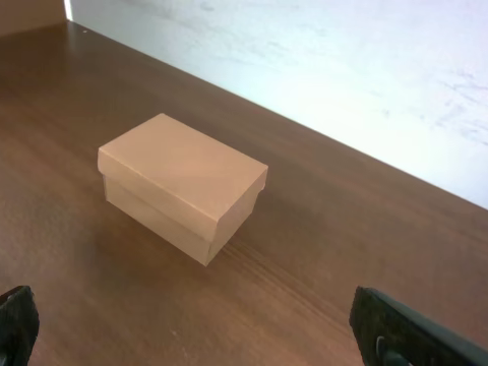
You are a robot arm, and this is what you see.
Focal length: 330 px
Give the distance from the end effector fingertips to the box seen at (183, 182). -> 13.0 inches
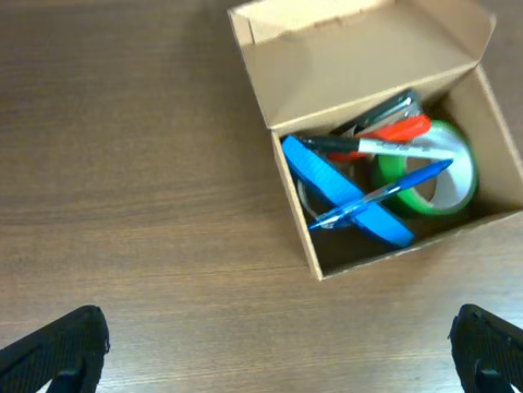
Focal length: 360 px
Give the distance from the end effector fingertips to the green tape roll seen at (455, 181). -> 12.3 inches
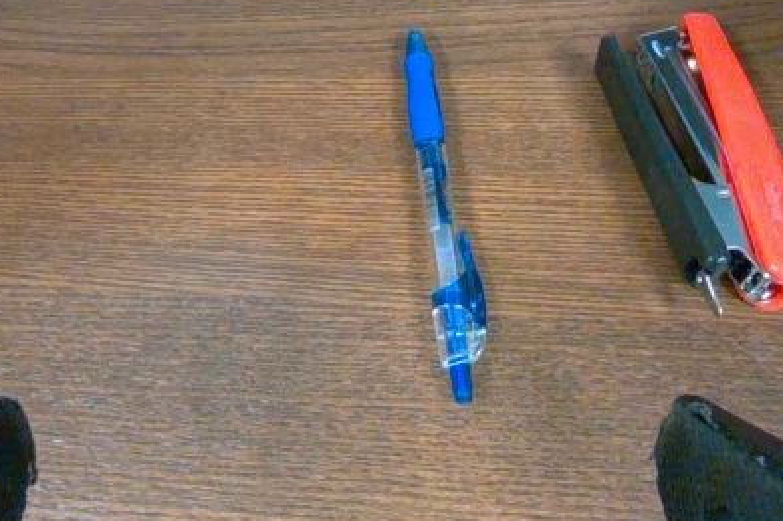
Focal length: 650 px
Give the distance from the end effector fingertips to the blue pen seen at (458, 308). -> 4.1 inches
